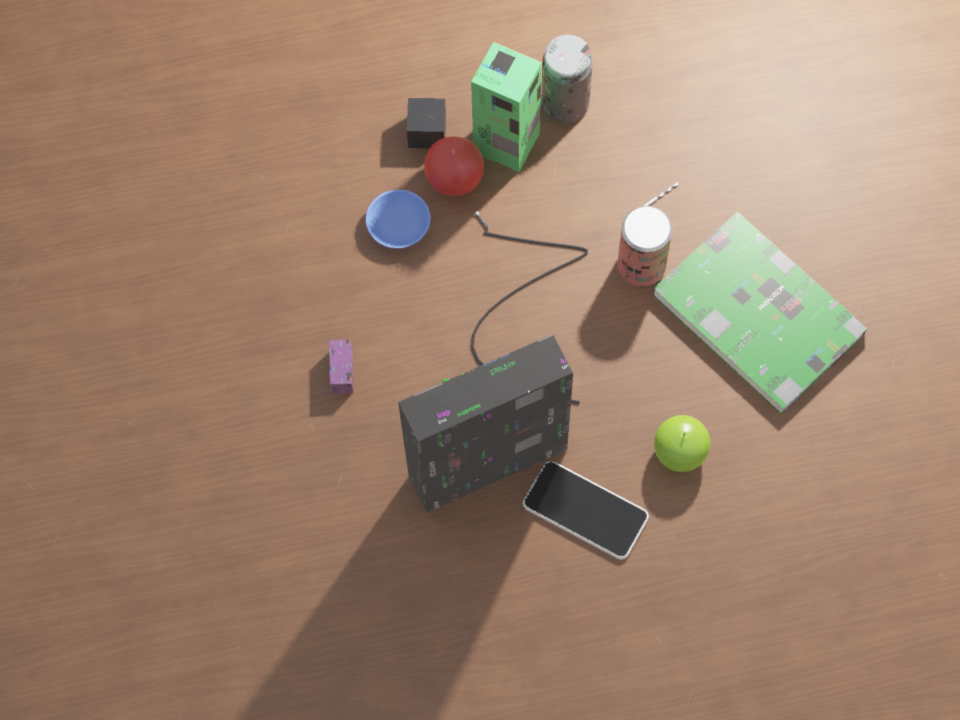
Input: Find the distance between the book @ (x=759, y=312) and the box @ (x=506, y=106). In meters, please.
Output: 0.43 metres
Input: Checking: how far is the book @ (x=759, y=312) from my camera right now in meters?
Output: 2.77 metres
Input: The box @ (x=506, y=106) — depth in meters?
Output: 2.72 metres
